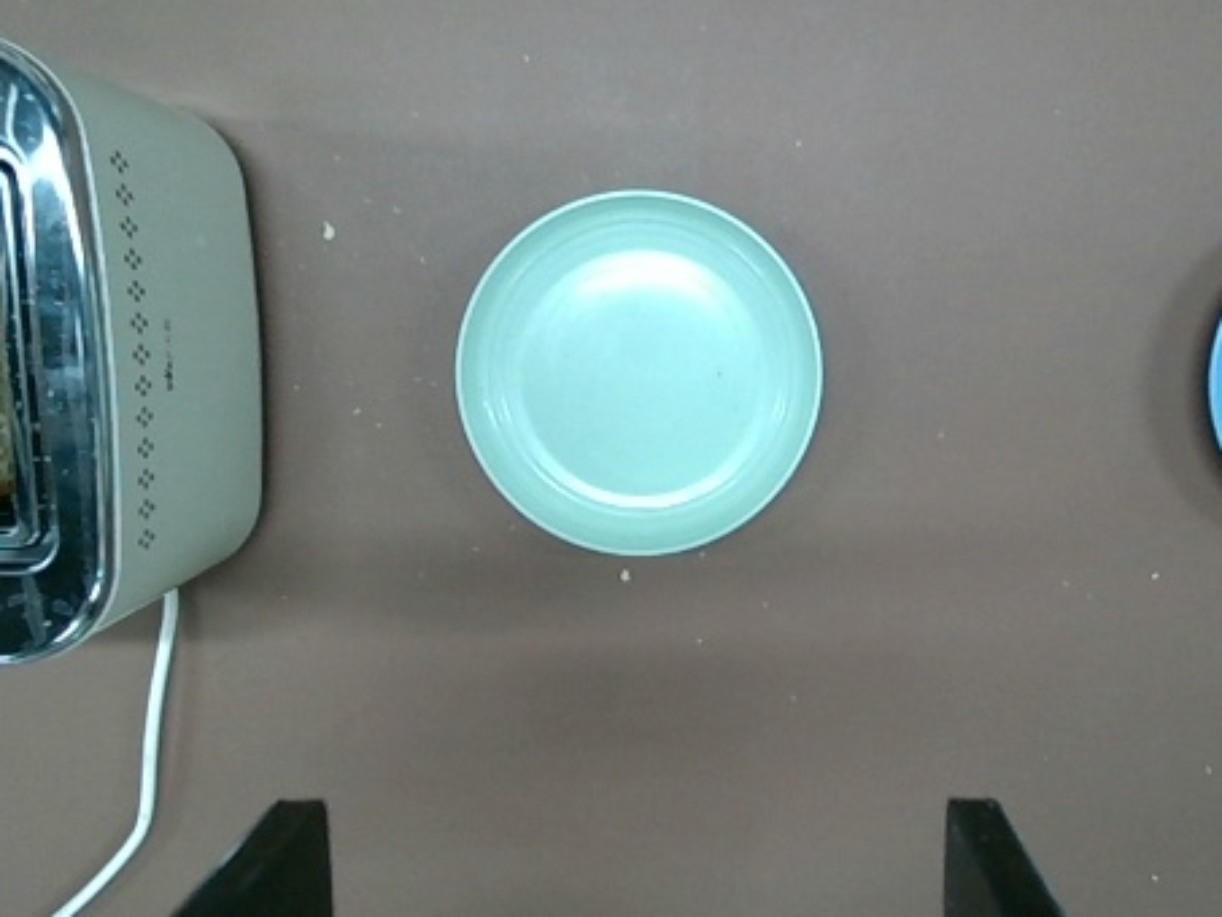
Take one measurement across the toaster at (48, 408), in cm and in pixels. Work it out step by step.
Real size ~ 23.2 cm
Edges: (48, 66), (48, 654)
Size in the image = 654 - 66 = 588 px
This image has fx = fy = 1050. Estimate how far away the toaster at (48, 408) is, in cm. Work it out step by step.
Distance = focal length * real size / size in the image = 1050 * 23.2 / 588 = 41.4 cm
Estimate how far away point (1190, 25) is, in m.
0.584
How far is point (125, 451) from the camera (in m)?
0.428
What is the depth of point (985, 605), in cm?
61.8
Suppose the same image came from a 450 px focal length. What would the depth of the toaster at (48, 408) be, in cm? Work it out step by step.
Distance = focal length * real size / size in the image = 450 * 23.2 / 588 = 17.8 cm
